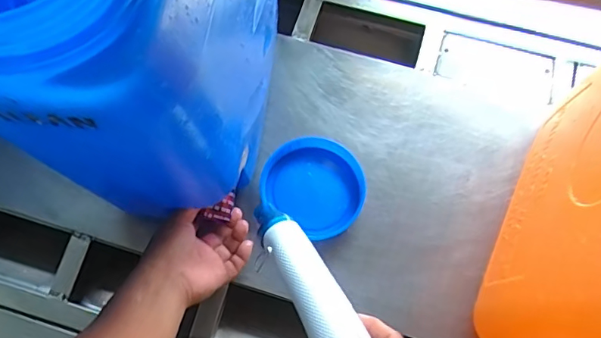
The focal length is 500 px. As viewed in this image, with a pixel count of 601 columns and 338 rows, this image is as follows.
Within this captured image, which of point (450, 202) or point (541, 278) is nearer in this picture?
point (541, 278)

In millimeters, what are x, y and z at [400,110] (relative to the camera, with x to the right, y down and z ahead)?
(127, -74, 633)

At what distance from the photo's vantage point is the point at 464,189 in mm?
604

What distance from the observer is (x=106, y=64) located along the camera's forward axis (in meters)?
0.238

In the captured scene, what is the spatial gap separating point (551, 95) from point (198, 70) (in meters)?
0.519

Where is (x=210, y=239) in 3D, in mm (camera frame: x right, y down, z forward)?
(-101, 79, 560)

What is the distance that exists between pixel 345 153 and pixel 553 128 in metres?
0.228

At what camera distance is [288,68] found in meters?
0.651

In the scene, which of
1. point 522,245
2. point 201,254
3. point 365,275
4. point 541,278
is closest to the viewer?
point 541,278

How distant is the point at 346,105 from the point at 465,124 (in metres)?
0.151

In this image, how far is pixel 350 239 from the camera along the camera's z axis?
0.601 meters

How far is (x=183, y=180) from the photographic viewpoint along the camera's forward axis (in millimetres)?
453

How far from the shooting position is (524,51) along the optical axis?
26.04 inches

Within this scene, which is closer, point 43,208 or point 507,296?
point 507,296

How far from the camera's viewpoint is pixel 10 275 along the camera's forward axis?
2.009ft

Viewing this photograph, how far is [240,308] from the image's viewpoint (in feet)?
2.181

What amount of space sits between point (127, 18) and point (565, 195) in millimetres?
362

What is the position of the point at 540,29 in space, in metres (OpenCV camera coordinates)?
(0.324, -0.188, 0.674)

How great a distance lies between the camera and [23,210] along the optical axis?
0.608 metres

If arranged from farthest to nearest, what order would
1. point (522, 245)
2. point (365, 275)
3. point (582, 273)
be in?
1. point (365, 275)
2. point (522, 245)
3. point (582, 273)

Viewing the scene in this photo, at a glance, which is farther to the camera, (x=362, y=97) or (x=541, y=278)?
(x=362, y=97)

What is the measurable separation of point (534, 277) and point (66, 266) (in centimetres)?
50.0
